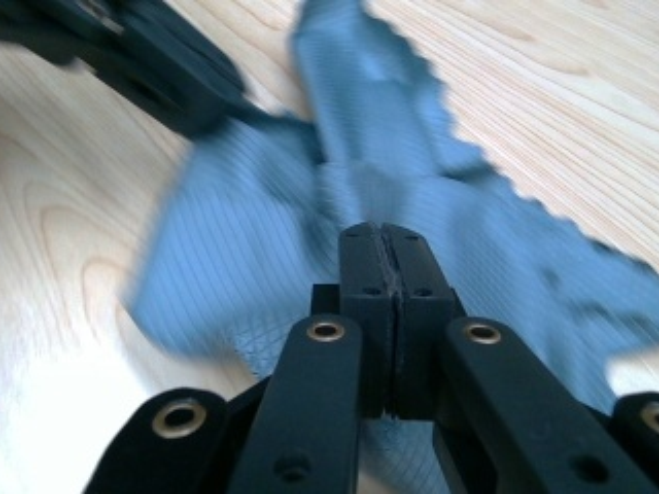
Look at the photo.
> Which of these is closer to the viewer: the point at [526, 36] or the cloth at [390, 132]?
The cloth at [390, 132].
> Which of these is closer to the viewer: the point at [480, 114] or the point at [388, 398]?
The point at [388, 398].
> Which of these is closer to the viewer: the point at [433, 136] or the point at [108, 400]?
The point at [108, 400].
> Which of these is closer to the viewer: the point at [97, 412] or the point at [398, 229]?
The point at [398, 229].
> Find the distance between the cloth at [390, 132] and the point at [480, 114].
5.3 cm.
